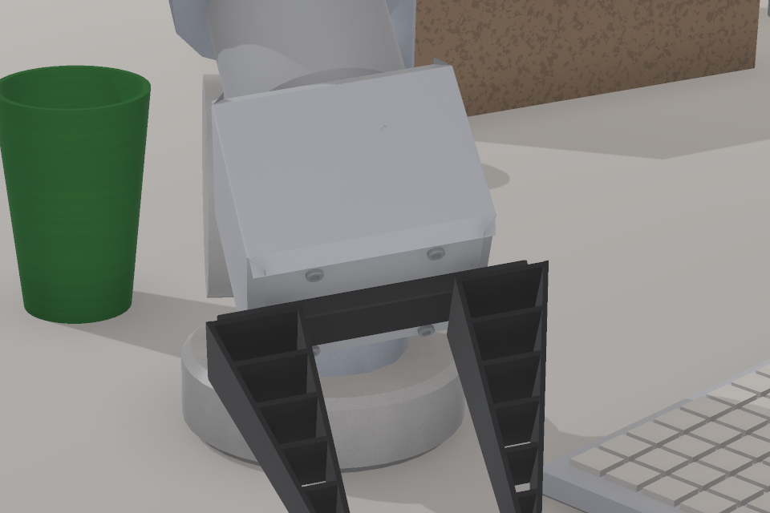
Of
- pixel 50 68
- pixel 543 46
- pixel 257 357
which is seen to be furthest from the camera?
pixel 543 46

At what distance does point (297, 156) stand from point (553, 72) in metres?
0.873

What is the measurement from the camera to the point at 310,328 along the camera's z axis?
654 millimetres

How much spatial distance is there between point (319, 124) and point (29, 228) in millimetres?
505

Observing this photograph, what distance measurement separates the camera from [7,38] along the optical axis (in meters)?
1.635

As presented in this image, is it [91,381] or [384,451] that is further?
[91,381]

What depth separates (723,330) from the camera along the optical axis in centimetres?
115.9

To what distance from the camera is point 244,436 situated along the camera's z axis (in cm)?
65.4

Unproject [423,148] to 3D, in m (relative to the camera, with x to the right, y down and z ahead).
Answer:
(0.011, -0.030, 0.653)

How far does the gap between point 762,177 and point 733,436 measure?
0.404 m

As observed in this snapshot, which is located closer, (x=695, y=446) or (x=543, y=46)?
(x=695, y=446)

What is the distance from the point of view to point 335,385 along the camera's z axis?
1002 millimetres

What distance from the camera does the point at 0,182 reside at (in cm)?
134.8

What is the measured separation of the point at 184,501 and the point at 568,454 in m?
0.162

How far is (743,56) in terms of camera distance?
1.591 metres

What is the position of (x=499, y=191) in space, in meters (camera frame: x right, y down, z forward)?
(0.065, -0.037, 1.349)

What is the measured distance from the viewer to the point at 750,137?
4.770ft
